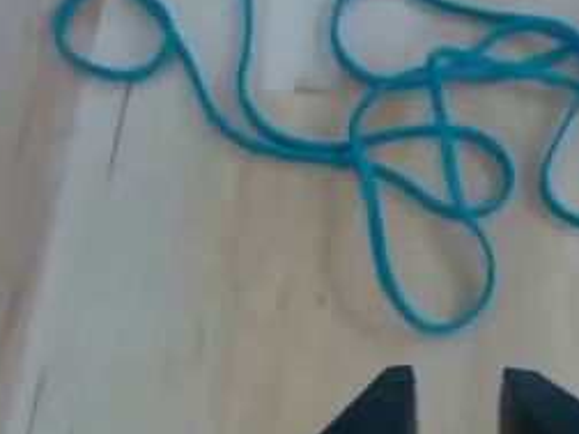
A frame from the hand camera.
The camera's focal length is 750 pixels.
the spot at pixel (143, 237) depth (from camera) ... 0.19 metres.
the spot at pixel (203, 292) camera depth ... 0.19 metres.
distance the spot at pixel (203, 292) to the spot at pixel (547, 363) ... 0.09 metres.
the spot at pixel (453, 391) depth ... 0.18 metres.
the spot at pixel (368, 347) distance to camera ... 0.18 metres.
